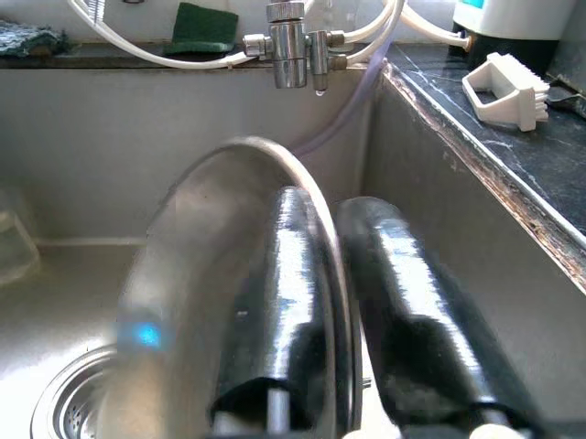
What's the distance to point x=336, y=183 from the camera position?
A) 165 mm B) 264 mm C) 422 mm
C) 422 mm
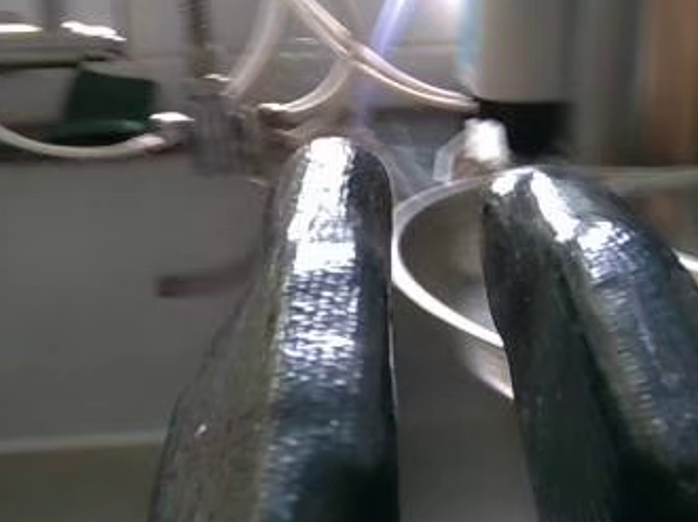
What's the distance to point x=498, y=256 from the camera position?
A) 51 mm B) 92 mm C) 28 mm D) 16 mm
B) 92 mm
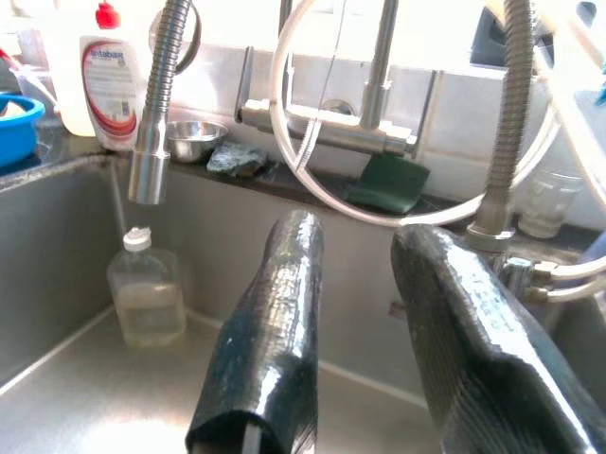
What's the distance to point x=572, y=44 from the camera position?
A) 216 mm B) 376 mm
A) 216 mm
